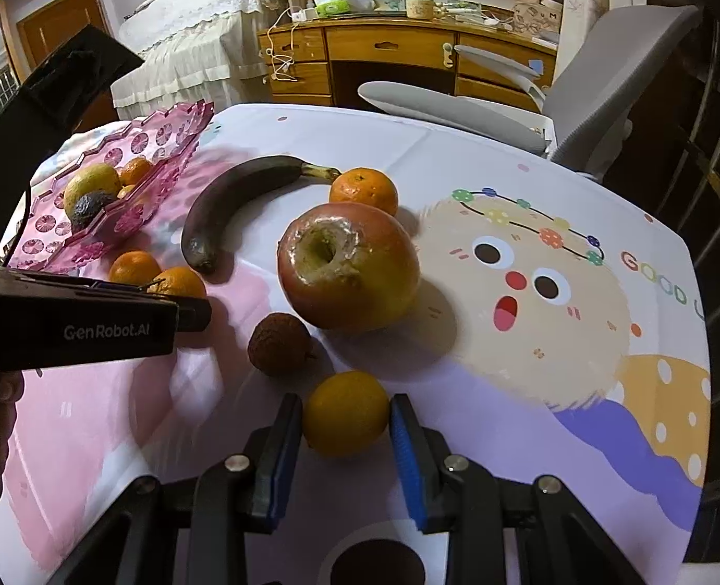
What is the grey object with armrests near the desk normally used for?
Sitting on.

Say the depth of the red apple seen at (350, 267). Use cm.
12.8 cm

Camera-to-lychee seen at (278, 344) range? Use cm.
14.1 cm

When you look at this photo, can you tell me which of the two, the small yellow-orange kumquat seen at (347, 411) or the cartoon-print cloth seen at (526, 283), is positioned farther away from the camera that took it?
the cartoon-print cloth

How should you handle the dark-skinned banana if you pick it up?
Grip it gently to avoid squashing it.

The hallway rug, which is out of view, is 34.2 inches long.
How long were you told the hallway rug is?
34.2 inches.

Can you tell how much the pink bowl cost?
No, I can't tell its price.

